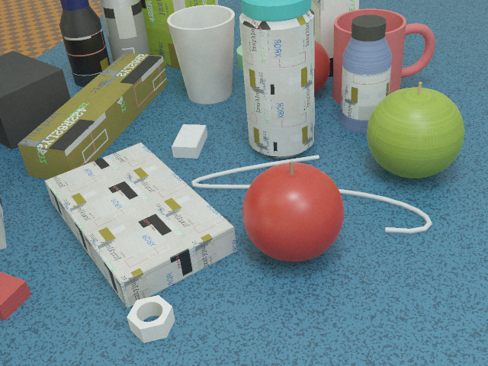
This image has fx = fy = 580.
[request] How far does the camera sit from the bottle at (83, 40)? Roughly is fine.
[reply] Around 652 mm.
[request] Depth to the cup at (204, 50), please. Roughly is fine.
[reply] Around 585 mm.
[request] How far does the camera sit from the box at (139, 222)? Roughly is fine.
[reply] Around 435 mm.
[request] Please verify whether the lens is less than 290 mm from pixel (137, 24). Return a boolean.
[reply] False
